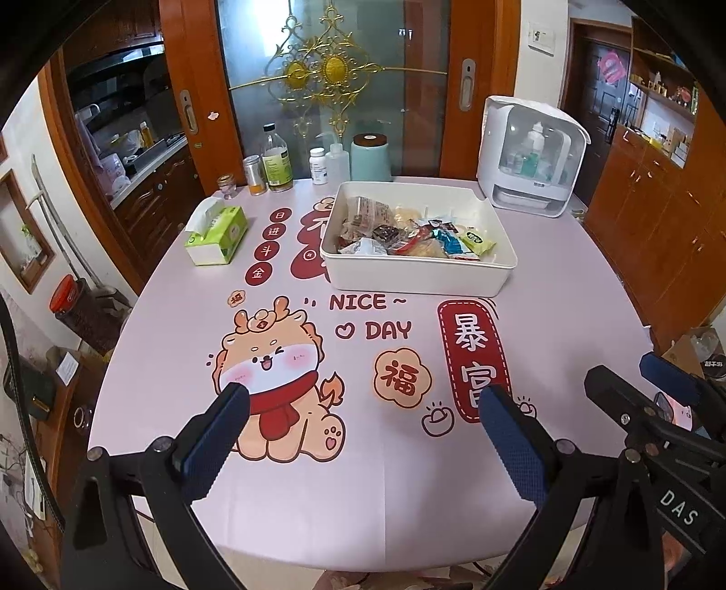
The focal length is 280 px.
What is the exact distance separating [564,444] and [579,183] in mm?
3190

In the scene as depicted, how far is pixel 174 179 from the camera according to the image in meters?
1.348

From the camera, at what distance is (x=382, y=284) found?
17.80 inches

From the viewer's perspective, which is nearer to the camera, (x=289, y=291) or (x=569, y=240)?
(x=289, y=291)

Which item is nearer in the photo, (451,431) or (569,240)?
(451,431)

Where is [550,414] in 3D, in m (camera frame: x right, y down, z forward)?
(0.279, 0.157, 0.321)

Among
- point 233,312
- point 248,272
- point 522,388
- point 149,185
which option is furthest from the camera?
point 149,185

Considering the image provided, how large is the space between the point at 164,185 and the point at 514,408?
1895 mm

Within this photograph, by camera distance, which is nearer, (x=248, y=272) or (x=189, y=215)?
(x=248, y=272)

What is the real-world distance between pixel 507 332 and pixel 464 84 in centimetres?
64.8

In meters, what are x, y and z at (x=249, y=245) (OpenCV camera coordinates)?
(-0.245, -0.137, 0.571)

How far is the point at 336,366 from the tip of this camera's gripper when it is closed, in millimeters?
266

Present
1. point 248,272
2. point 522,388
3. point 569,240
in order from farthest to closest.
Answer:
point 569,240, point 248,272, point 522,388

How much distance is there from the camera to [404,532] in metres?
0.246

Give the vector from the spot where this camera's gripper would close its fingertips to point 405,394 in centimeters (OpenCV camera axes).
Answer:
(6.0, 8.2, 23.0)

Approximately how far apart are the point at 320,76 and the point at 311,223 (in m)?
0.422

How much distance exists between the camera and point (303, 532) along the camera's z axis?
24.8 centimetres

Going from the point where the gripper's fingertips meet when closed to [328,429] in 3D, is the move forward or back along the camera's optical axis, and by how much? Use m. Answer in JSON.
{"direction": "forward", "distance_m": 0.203}

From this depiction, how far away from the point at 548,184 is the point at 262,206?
2.436ft

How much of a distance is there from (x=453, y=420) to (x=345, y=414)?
0.473 ft

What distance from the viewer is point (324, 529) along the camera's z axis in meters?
0.252

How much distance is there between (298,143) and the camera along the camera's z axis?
0.712m

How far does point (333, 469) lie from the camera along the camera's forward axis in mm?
301

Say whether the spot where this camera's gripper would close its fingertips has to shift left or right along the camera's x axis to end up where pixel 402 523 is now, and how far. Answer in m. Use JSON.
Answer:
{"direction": "right", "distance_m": 0.049}

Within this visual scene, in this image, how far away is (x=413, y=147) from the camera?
2.372 feet

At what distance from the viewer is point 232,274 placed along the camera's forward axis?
0.515 m

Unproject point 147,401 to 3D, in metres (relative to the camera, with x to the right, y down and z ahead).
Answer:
(-0.357, 0.157, 0.346)
